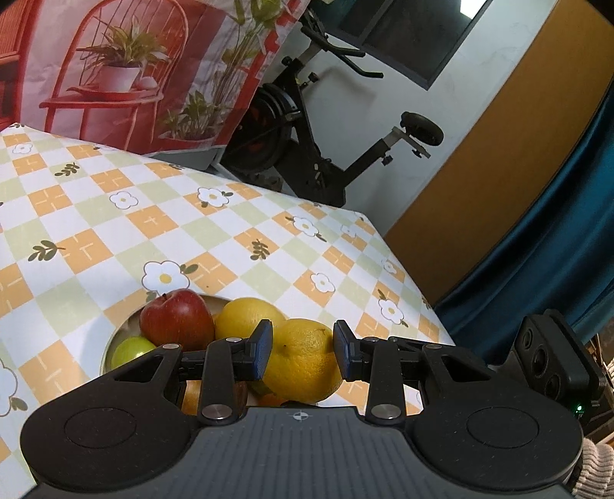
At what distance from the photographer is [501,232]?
0.78m

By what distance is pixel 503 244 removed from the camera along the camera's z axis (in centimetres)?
78.2

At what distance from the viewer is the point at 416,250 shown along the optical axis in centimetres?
95.2

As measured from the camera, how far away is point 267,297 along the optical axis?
36.4 cm

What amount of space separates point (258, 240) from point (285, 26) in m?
1.12

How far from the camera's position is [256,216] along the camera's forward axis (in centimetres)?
48.7

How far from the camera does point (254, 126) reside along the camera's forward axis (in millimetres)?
1330

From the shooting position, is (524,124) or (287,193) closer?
(524,124)

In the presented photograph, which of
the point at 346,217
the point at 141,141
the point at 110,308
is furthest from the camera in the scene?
the point at 141,141

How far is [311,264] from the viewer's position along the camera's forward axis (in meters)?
0.46

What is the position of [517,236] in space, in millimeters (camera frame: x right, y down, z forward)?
(713, -75, 749)

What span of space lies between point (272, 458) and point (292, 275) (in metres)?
0.38

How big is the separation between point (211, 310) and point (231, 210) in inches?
8.79

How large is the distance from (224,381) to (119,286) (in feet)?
0.82

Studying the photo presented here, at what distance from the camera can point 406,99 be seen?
1242 mm

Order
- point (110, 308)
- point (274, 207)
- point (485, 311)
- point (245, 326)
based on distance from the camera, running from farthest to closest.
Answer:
point (485, 311) → point (274, 207) → point (110, 308) → point (245, 326)

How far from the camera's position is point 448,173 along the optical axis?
815mm

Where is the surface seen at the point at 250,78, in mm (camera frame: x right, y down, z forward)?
(-227, -804, 1081)

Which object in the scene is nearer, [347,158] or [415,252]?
[415,252]

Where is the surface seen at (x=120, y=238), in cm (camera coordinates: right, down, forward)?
(-22.0, -2.6, 30.0)

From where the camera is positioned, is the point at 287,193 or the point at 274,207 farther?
the point at 287,193

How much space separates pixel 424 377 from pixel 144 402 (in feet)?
0.28

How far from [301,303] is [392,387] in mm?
321
